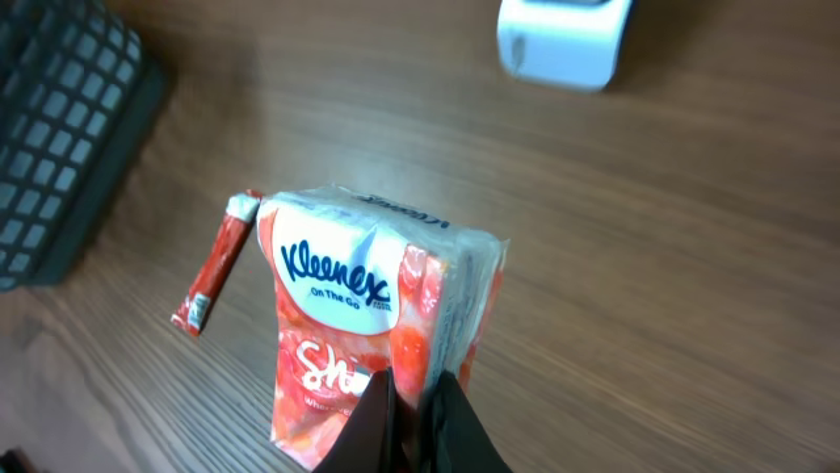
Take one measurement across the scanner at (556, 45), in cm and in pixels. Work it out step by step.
Actual size ≈ 9.1 cm
Edge pixels: (498, 45), (621, 45)
Size in pixels = 621 - 498 = 123 px
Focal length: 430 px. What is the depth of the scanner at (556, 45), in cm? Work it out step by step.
Depth = focal length · actual size / size in pixels = 430 · 9.1 / 123 = 31.8 cm
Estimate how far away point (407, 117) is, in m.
0.398
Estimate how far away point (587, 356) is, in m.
0.292
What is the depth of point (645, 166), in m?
0.311
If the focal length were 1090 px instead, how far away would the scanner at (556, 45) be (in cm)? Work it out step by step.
Depth = focal length · actual size / size in pixels = 1090 · 9.1 / 123 = 80.6 cm
